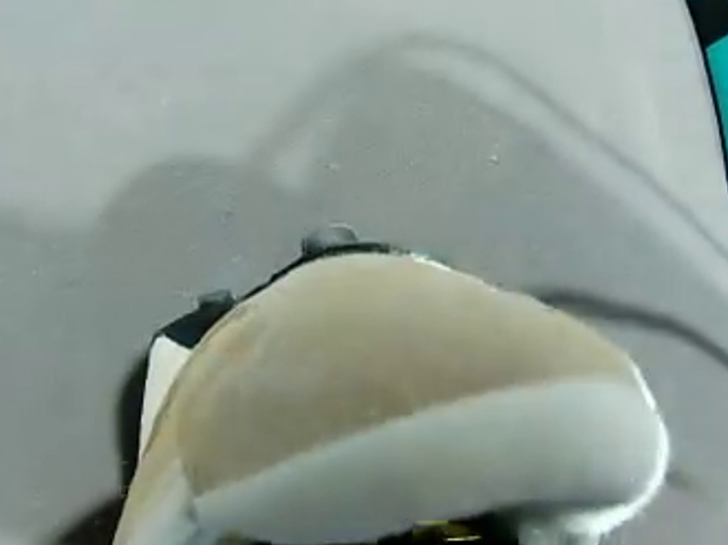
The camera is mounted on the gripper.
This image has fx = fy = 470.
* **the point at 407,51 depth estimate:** 18 centimeters
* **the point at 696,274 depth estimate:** 20 centimeters
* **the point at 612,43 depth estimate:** 22 centimeters
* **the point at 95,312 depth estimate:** 13 centimeters
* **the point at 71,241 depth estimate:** 13 centimeters
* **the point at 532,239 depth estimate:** 17 centimeters
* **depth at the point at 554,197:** 18 centimeters
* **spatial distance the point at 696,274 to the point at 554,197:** 10 centimeters
